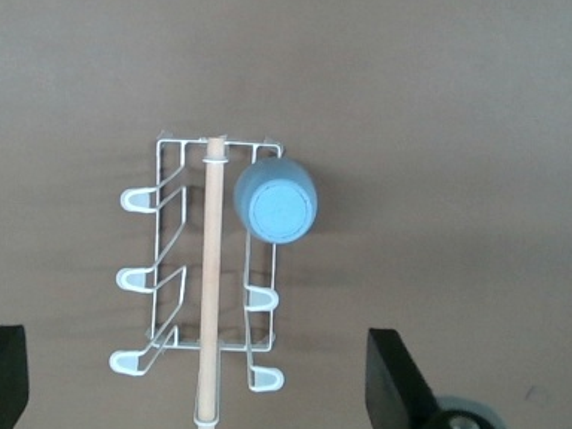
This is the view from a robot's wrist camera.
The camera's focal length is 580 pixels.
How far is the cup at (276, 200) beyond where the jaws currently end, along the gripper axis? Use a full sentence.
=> Counting only the direction the gripper points, the cup at (276, 200) is ahead of the jaw tips by 30.4 cm.
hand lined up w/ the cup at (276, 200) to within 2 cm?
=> No
